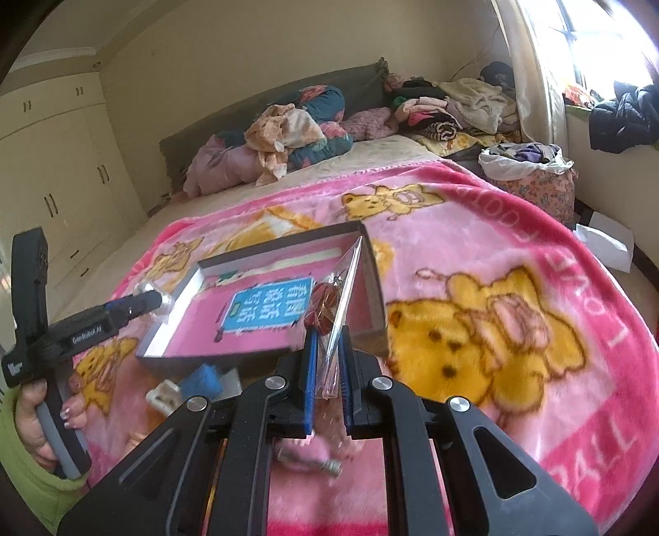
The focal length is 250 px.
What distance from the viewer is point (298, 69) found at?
1.661 m

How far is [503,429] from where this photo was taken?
124mm

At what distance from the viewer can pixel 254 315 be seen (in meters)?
0.308

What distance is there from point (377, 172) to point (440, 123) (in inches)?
36.98

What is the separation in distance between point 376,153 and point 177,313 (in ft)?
3.340

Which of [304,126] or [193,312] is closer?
[193,312]

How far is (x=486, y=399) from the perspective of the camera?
0.151 m

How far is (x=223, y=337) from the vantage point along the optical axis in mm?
289

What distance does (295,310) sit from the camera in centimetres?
30.0

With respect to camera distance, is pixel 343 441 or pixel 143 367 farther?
pixel 143 367

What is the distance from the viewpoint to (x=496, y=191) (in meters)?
0.353

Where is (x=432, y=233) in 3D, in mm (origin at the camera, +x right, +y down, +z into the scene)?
(162, -58, 364)

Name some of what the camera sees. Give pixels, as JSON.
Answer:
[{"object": "red-piece packet", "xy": [330, 305]}]

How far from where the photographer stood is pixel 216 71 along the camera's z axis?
162.0 cm

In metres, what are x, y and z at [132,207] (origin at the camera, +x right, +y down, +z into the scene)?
(-2.252, -0.733, 2.225)

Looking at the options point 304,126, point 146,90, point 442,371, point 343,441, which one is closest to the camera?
point 343,441

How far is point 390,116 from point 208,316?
169.7 cm

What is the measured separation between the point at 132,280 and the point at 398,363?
72.7cm
